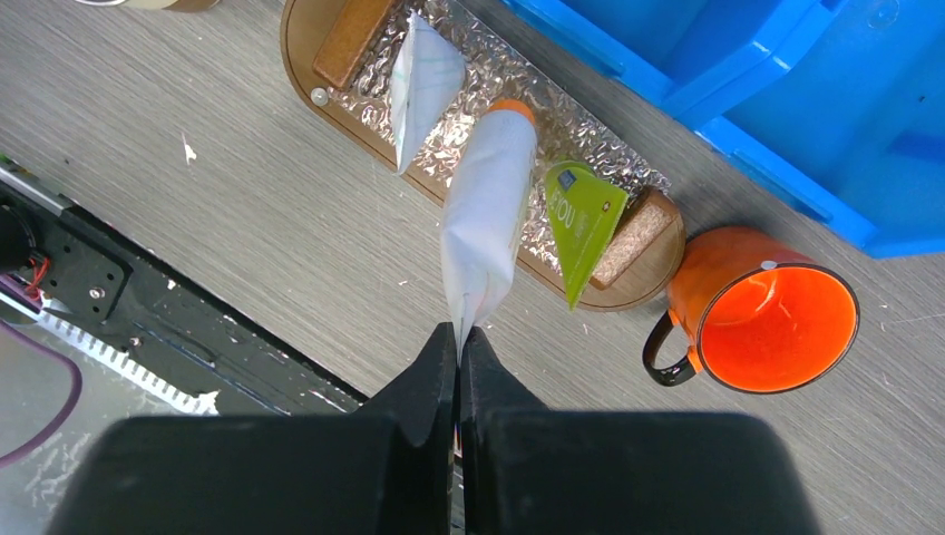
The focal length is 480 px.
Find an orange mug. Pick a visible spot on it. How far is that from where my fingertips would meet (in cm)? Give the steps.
Where the fingertips would meet: at (456, 332), depth ~ 14.9 cm
Orange mug: at (762, 307), depth ~ 35.4 cm
Forward = object depth - fingertip depth = 35.4 - 14.9 = 20.5 cm
Right of the fingertips ~ 22.2 cm
Down from the fingertips ~ 0.7 cm
Total distance = sqrt(forward**2 + right**2 + down**2) = sqrt(20.5**2 + 22.2**2 + 0.7**2) = 30.2 cm
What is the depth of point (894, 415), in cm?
38.8
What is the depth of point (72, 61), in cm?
34.9
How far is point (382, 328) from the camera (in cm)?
40.8
